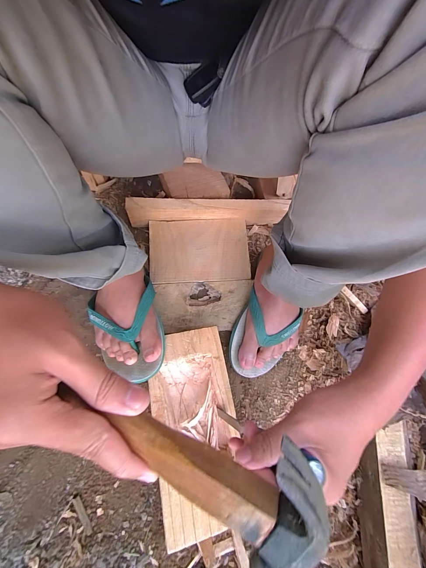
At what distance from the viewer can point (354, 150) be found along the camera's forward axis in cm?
13.5

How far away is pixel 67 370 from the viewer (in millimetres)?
150

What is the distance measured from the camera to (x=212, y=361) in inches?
16.06

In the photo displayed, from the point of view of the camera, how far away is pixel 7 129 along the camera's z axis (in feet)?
0.483

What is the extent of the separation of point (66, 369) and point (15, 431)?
0.112 ft

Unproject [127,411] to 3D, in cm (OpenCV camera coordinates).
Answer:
(-5.3, 7.9, 16.2)

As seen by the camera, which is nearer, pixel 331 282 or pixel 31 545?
pixel 331 282

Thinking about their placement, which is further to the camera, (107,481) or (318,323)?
(318,323)

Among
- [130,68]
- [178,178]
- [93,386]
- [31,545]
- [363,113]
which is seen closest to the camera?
[363,113]

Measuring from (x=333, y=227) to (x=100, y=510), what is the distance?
460 millimetres

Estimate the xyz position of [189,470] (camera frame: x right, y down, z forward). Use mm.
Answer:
(-14, 108, 151)

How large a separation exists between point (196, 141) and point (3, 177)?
0.258 m

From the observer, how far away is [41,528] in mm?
343

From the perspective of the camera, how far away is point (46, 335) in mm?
149

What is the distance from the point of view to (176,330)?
0.454 metres

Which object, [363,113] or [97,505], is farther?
[97,505]

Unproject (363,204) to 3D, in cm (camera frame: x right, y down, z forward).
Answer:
(8.7, -4.6, 15.1)

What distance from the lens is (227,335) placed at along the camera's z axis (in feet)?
1.567

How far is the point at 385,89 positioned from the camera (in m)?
0.105

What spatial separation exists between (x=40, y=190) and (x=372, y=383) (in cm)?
30.9

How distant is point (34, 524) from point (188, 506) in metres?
0.208

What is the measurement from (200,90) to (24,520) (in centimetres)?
58.4

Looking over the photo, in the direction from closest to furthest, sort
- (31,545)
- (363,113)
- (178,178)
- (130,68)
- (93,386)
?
(363,113), (93,386), (130,68), (31,545), (178,178)
